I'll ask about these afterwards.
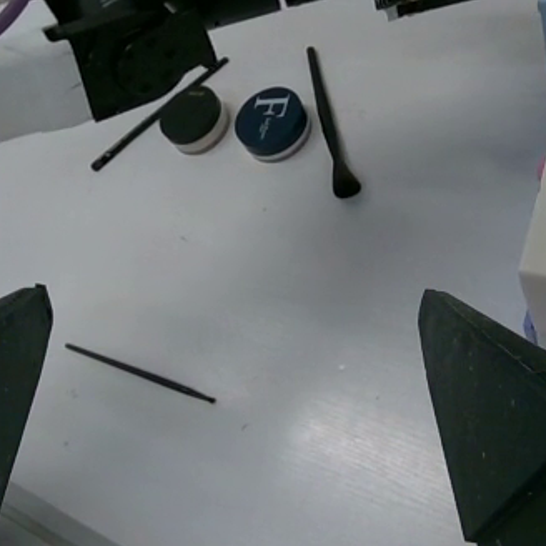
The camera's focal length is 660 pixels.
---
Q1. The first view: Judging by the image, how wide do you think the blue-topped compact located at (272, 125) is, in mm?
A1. 63 millimeters

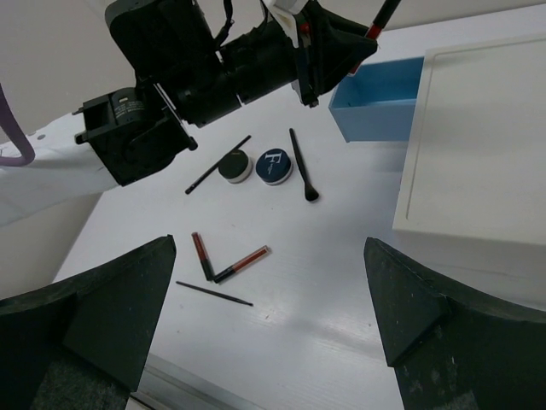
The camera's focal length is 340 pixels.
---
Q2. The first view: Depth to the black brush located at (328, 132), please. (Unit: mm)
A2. 552 millimeters

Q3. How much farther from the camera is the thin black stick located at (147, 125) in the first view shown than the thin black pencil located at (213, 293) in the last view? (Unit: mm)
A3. 125 millimeters

